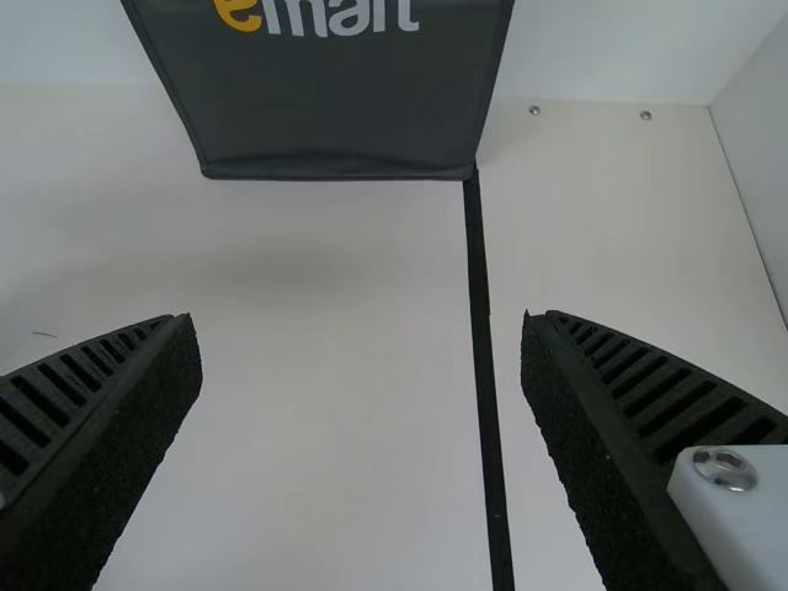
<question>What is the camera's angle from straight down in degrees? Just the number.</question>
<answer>25</answer>
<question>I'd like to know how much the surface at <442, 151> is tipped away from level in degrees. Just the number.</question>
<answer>87</answer>
